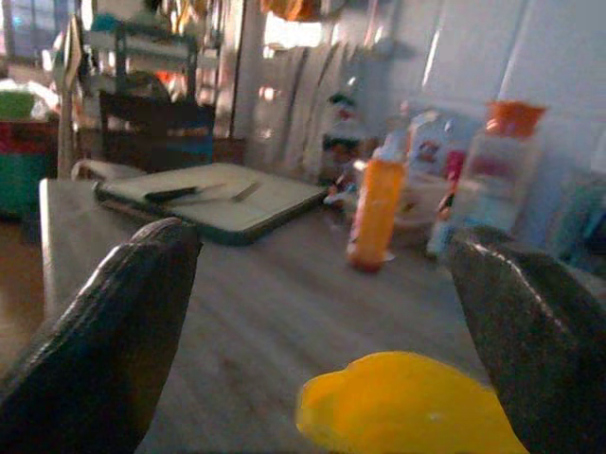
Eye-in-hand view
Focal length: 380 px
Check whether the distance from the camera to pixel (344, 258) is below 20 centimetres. No
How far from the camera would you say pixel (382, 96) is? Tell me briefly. Along the camera's viewing axis, pixel (382, 96) is 92.2 centimetres out.
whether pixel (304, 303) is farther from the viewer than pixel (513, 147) No
